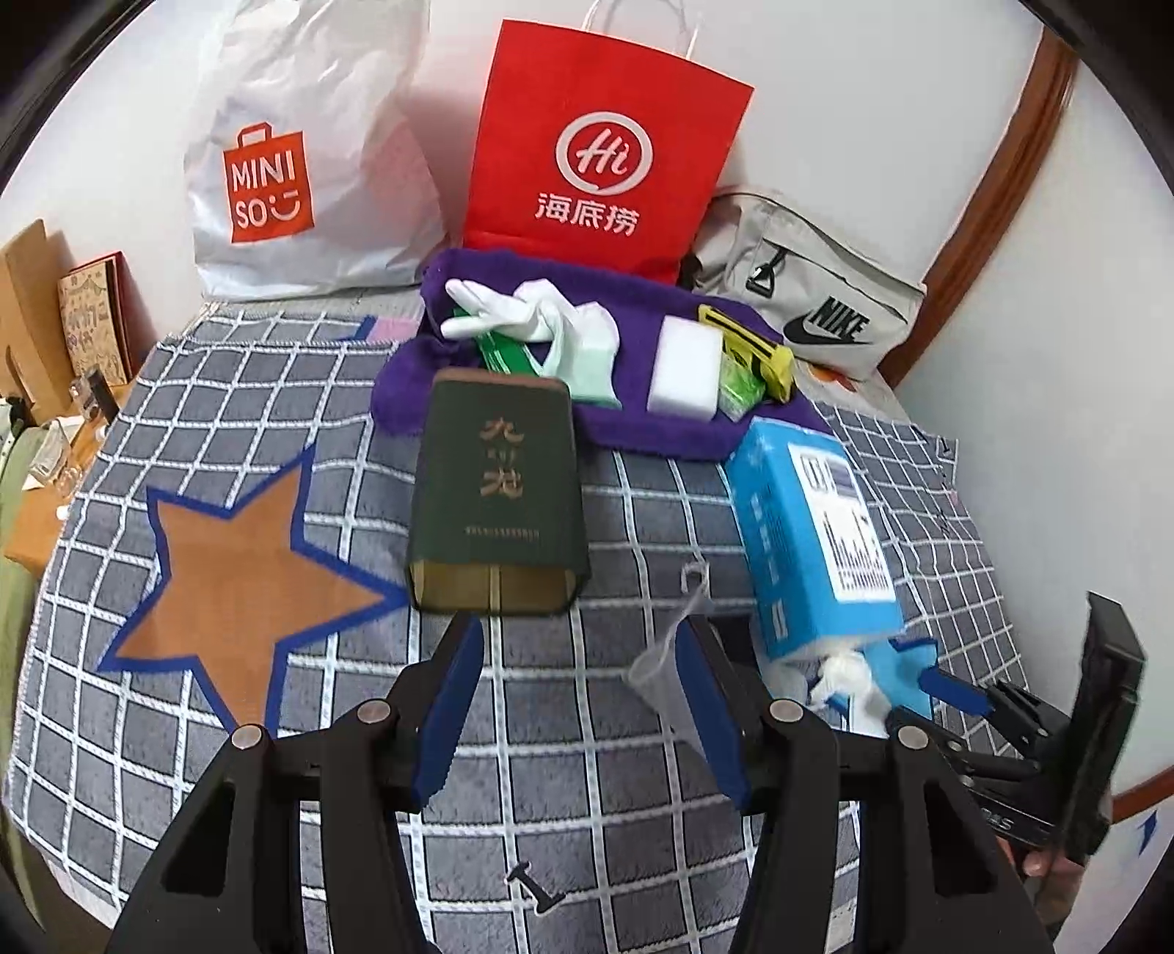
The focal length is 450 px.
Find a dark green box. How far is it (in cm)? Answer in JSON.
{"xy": [499, 500], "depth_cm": 19.5}
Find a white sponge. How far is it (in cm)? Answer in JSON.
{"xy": [686, 366], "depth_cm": 32.7}
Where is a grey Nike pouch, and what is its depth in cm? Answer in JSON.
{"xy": [815, 301], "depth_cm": 42.4}
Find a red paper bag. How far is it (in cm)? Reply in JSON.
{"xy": [602, 147], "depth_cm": 30.3}
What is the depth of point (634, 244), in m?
0.389
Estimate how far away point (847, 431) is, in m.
0.437
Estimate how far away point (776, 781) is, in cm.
6.2
